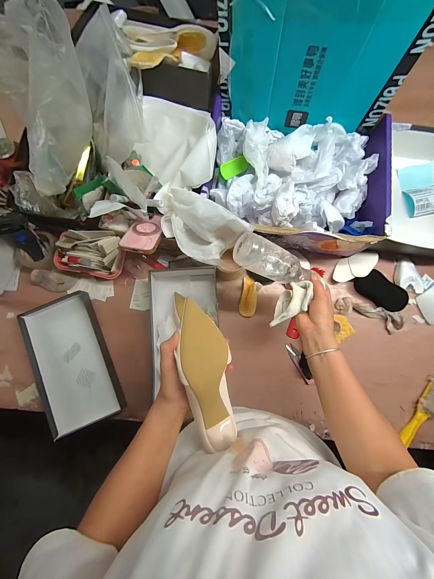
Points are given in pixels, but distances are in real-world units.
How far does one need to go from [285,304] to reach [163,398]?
0.268 metres

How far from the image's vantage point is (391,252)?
65.4 cm

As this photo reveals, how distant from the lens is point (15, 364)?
1.983 ft

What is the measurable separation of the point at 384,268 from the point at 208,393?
0.603m

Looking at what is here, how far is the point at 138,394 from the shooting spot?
601 millimetres

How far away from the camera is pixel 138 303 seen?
2.079 feet

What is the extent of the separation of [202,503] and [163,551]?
47 millimetres

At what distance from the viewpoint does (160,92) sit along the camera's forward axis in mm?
565

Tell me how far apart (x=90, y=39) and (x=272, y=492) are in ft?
2.520

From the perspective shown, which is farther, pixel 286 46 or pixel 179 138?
pixel 179 138

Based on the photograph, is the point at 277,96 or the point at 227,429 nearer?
the point at 227,429

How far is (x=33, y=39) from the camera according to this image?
391 mm

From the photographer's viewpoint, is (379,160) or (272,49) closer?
(272,49)

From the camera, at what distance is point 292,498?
0.750 feet

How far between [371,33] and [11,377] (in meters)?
1.003

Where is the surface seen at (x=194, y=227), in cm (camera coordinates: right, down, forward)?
(-4.8, -13.1, 52.2)

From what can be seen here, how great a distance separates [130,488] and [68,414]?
354 millimetres

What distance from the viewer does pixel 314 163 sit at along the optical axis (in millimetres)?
559

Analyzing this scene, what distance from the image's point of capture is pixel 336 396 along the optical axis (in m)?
0.385

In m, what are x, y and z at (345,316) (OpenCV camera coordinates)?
(0.323, 0.067, 0.618)

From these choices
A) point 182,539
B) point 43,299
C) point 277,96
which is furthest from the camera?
point 43,299

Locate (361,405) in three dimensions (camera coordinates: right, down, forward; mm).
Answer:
(215, 173, 366)

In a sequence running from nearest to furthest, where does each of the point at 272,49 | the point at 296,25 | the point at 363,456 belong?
1. the point at 363,456
2. the point at 296,25
3. the point at 272,49
